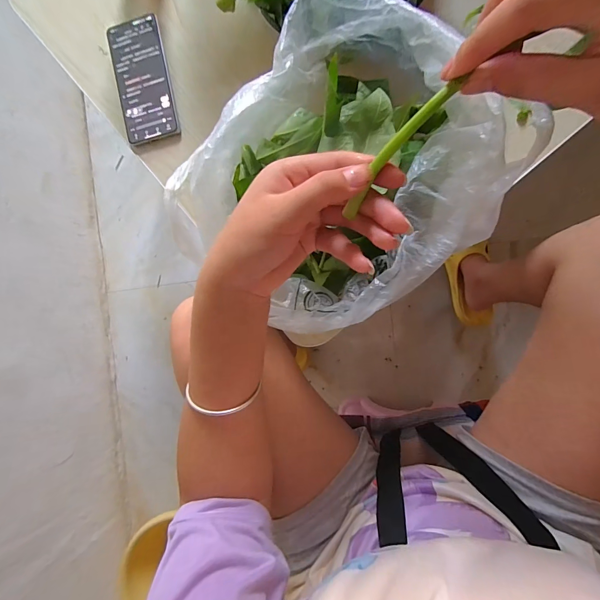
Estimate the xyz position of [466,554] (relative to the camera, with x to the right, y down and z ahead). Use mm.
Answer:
(133, 203, 263)

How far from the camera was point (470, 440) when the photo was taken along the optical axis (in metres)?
0.438

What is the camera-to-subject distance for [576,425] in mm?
323

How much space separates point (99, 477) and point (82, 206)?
0.708m

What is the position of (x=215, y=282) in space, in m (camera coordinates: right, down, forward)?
(-0.055, -0.011, 0.216)

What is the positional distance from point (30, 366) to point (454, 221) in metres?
0.852

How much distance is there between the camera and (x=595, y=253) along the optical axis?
30.8 cm

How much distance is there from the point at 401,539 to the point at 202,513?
205 mm

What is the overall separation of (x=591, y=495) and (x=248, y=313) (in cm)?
39.4

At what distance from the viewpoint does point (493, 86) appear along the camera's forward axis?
0.170 meters

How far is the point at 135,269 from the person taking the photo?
92.5 centimetres

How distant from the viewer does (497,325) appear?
0.784 m

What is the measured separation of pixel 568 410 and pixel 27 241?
3.356ft

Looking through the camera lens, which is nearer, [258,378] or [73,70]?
[258,378]

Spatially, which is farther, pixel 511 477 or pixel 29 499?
pixel 29 499

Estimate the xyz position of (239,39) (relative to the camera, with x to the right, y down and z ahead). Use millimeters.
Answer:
(-77, -335, 422)

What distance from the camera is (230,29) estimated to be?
1.394 feet

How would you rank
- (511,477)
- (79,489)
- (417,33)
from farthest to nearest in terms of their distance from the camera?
1. (79,489)
2. (511,477)
3. (417,33)

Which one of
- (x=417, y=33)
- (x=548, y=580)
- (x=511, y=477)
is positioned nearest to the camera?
(x=548, y=580)

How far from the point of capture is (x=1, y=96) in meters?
0.749

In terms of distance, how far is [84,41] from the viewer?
0.470 m

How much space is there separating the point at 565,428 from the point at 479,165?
282 millimetres

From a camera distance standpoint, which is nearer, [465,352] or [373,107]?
[373,107]
